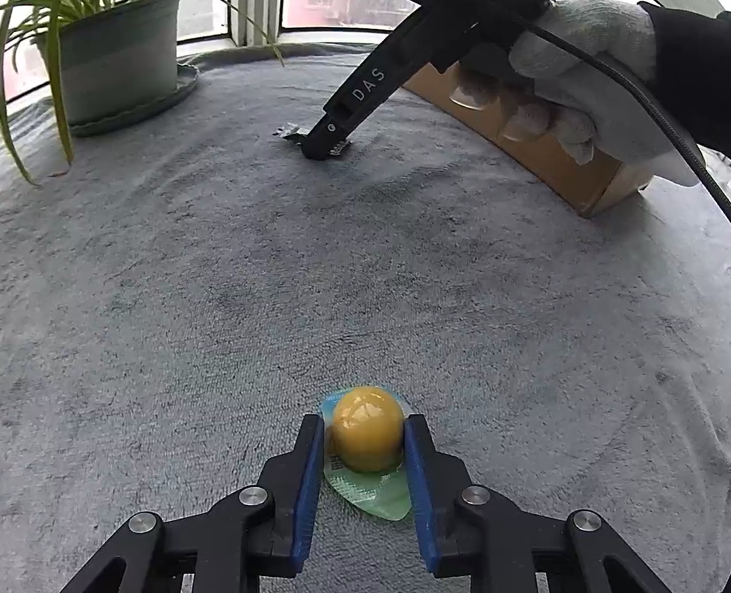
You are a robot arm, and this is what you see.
When the surface at (411, 272) and the yellow jelly cup at (367, 428) are compared by camera distance, the farther is the surface at (411, 272).
The segment joining the yellow jelly cup at (367, 428) and the surface at (411, 272) has a length of 90 mm.
The distance from the grey fleece cover at (190, 322) to the green foil lid at (377, 493) is 103 mm.
